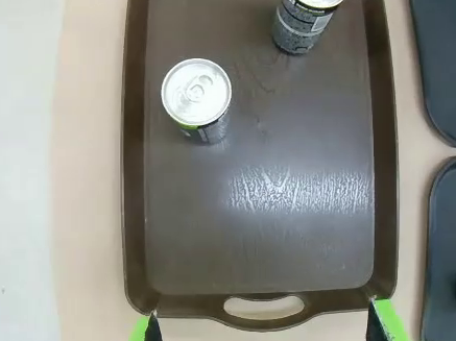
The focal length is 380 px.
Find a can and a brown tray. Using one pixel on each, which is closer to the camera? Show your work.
Can: at (195, 86), depth: about 26.5 cm
Brown tray: at (279, 211), depth: about 39.5 cm
Comparison: 26.5 < 39.5
Closer: can
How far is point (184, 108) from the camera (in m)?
0.265
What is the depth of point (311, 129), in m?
0.391
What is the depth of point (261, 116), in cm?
38.6
